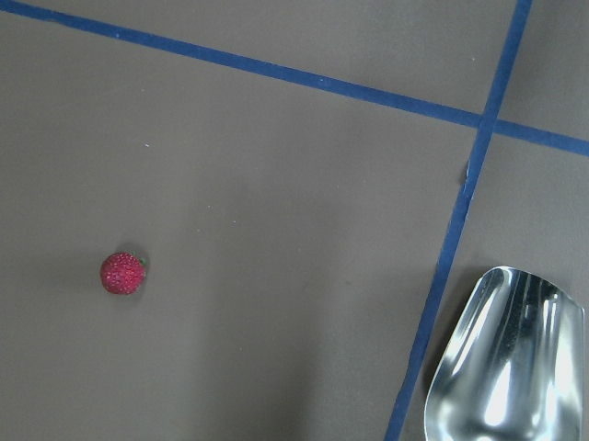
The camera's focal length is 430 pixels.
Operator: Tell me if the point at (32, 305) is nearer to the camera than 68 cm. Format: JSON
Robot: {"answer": true}
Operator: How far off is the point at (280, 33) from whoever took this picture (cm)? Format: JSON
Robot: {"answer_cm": 31.5}
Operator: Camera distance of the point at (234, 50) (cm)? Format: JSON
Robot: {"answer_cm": 31.9}
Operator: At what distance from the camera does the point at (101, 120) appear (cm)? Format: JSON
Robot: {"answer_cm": 33.3}
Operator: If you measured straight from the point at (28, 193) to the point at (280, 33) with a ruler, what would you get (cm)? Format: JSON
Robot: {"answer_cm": 23.6}
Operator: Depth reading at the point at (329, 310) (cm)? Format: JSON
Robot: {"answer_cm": 31.5}
